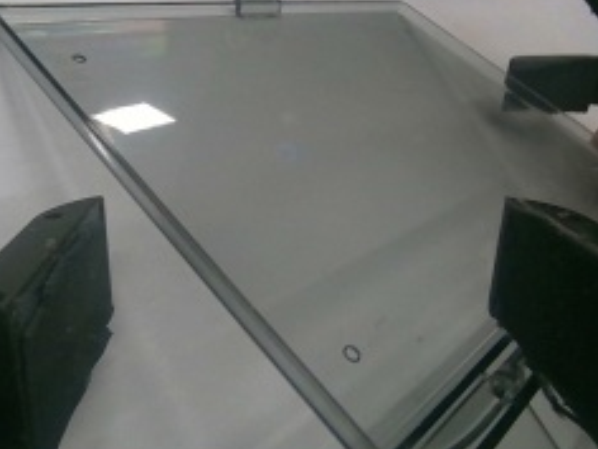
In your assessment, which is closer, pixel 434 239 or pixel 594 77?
pixel 434 239

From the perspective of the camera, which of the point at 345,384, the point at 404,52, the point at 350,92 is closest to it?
the point at 345,384

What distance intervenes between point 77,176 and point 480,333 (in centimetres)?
12.7

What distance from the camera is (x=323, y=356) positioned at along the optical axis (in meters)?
0.135

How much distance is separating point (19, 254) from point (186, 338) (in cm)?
5.3

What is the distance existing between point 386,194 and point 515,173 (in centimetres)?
8.6

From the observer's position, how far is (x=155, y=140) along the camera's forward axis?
0.448ft

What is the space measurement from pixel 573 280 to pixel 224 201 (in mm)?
85

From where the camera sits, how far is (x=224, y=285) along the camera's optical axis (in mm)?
126

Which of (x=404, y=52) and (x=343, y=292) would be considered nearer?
(x=343, y=292)

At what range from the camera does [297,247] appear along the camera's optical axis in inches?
5.82

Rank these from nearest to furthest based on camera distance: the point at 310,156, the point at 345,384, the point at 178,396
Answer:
the point at 178,396 < the point at 345,384 < the point at 310,156

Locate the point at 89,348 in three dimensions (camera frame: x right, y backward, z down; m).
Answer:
(-0.033, -0.084, 0.020)

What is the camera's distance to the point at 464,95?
25.3 cm

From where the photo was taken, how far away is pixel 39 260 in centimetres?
6.8

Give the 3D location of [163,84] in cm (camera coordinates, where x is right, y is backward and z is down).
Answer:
(-3.7, -14.7, -3.8)

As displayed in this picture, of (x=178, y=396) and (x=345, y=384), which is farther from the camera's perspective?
(x=345, y=384)

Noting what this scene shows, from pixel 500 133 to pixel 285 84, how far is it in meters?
0.120

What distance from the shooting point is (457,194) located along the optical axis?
0.683 feet

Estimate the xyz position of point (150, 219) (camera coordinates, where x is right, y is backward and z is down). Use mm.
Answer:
(-33, -120, -1)

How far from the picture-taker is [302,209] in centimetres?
15.6

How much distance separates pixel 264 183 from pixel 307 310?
0.037m

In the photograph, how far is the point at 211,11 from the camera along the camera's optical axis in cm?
17.6
